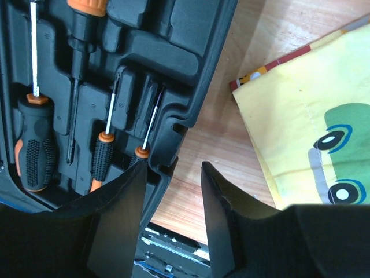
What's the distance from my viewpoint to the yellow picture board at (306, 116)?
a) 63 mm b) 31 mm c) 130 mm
c
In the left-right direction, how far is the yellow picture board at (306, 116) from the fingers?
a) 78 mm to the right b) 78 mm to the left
a
